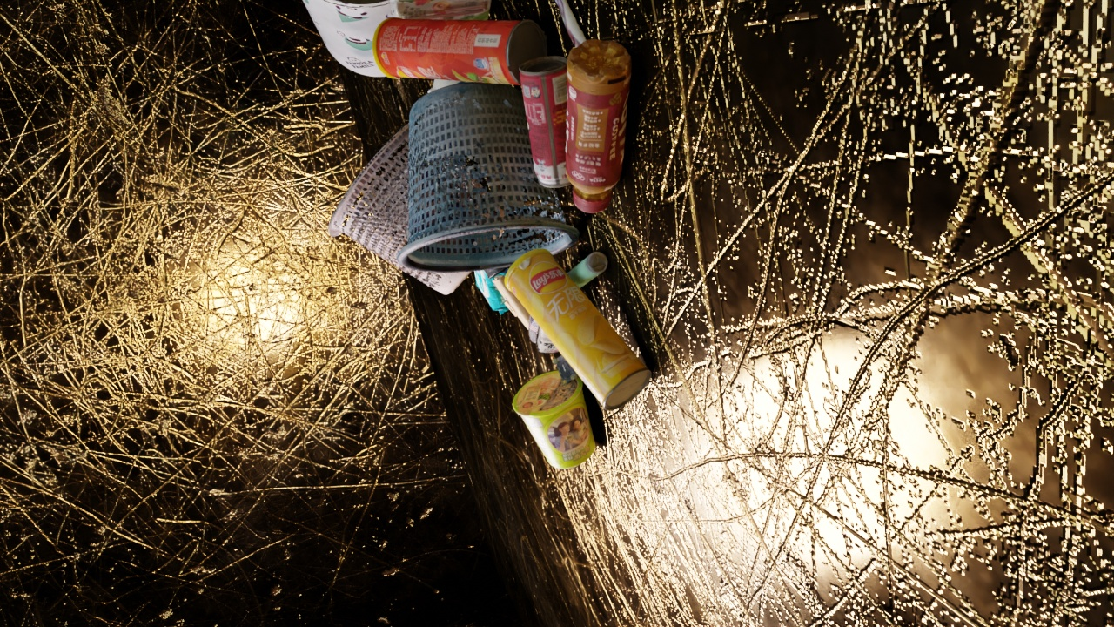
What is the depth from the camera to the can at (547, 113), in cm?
87.6
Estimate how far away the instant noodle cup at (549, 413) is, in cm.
123.1
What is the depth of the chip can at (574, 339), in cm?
96.2
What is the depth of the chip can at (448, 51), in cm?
92.0
